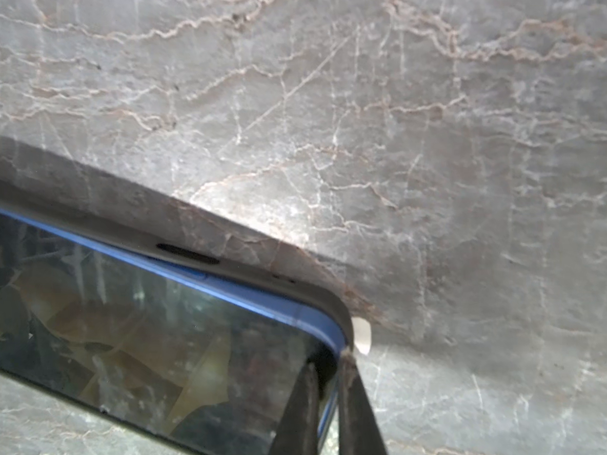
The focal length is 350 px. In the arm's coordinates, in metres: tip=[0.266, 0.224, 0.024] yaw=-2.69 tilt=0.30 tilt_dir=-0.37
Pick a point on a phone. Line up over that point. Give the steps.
Phone: at (99, 317)
Where the gripper would land: (333, 342)
Gap right in the picture ≈ -0.073 m
Gap up in the picture ≈ 0.007 m
Picture right, in the arm's axes = (cos(yaw), sin(yaw)) = (cos(-2.69), sin(-2.69)) = (-0.900, -0.436)
Picture up, in the arm's axes = (-sin(yaw), cos(yaw)) = (0.436, -0.900)
Move = gap right × picture right + gap up × picture up = -0.073 × (-0.900, -0.436) + 0.007 × (0.436, -0.900) = (0.069, 0.026) m
Target = tip + move = (0.266, 0.224) + (0.069, 0.026) = (0.335, 0.250) m
Length of the move = √(0.069² + 0.026²) = 0.074 m
Lined up before the move (within 0.02 m)? 0.074 ≥ 0.02, so no
